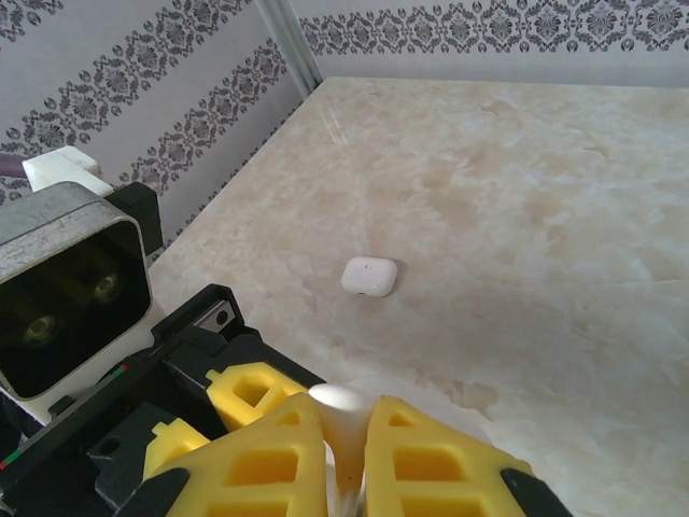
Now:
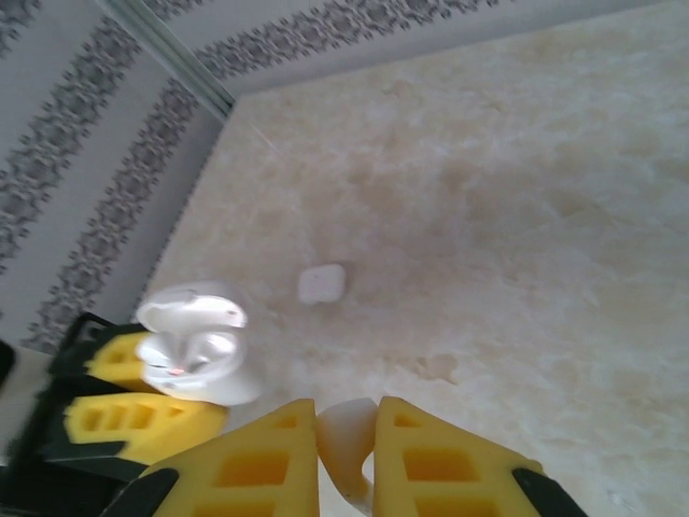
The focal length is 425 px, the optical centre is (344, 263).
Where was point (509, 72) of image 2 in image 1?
[625, 121]
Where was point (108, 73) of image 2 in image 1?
[213, 12]
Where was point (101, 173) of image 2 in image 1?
[175, 106]
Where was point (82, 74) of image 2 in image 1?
[190, 6]
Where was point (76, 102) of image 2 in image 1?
[176, 30]
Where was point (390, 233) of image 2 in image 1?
[455, 245]
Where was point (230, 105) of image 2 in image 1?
[317, 82]
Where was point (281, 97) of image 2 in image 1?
[372, 87]
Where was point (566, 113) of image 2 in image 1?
[681, 176]
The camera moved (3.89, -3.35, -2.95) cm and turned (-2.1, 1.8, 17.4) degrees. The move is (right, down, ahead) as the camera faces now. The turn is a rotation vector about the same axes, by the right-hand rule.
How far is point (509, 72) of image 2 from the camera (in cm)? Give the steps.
Same point in image 1: (625, 121)
Lens distortion: small
Corrected for the turn = (625, 121) rotated by (2.1, -1.8, -17.4) degrees = (554, 31)
Parallax in x = 554 − 509 = 45 px
Pixels from centre = 554 − 344 = 210 px
Depth = (focal length × move right − pixels from centre × move ahead) / parallax = (425 × 3.89 − 210 × (-2.95)) / 45 = (1653.25 − (-619.5)) / 45 = 2272.75 / 45 = 50.5 cm
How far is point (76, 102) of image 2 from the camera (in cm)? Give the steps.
Same point in image 1: (176, 30)
Lens distortion: small
Corrected for the turn = (176, 30) rotated by (2.1, -1.8, -17.4) degrees = (90, 71)
Parallax in y = 71 − 102 = -31 px
Pixels from centre = 71 − 263 = -192 px
Depth = (focal length × move down − pixels from centre × move ahead) / parallax = (425 × (-3.35) − (-192) × (-2.95)) / (-31) = (-1423.75 − 566.4) / (-31) = -1990.15 / (-31) = 64.2 cm
